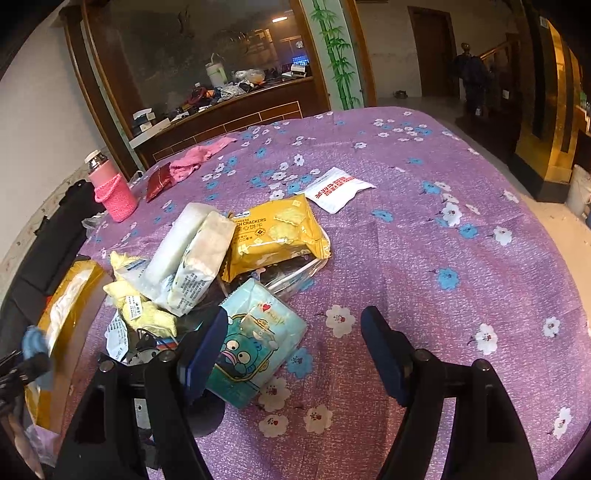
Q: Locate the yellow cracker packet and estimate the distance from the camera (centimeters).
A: <273, 232>, 16.4 centimetres
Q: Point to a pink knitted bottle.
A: <110, 195>
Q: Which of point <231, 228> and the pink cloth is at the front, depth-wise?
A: point <231, 228>
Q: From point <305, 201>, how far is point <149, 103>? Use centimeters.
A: 163.9 centimetres
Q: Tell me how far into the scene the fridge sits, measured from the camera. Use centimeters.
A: I don't see the fridge anywhere in the frame.
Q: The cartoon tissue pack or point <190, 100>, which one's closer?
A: the cartoon tissue pack
